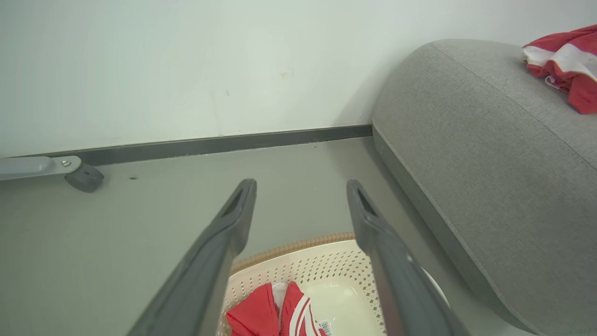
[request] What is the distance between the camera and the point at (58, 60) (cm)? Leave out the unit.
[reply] 33.1
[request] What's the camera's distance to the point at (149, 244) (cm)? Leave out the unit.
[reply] 41.2
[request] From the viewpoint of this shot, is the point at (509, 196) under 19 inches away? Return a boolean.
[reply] True
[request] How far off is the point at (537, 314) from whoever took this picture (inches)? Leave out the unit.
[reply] 11.9
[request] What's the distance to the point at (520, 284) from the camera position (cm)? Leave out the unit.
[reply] 31.5
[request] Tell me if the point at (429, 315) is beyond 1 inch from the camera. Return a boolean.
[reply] True
